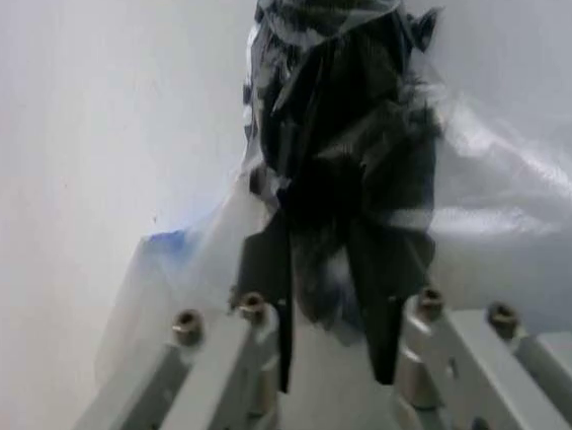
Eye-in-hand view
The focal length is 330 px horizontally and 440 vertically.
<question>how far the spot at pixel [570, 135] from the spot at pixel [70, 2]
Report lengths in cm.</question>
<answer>27.6</answer>
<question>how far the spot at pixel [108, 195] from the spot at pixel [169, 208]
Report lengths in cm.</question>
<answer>5.6</answer>
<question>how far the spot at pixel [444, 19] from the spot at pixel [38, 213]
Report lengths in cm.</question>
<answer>30.7</answer>
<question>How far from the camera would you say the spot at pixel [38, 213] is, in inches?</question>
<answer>10.6</answer>
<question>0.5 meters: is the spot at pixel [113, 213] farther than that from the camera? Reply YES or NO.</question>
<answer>NO</answer>
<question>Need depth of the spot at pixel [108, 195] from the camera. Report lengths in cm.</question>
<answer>22.9</answer>
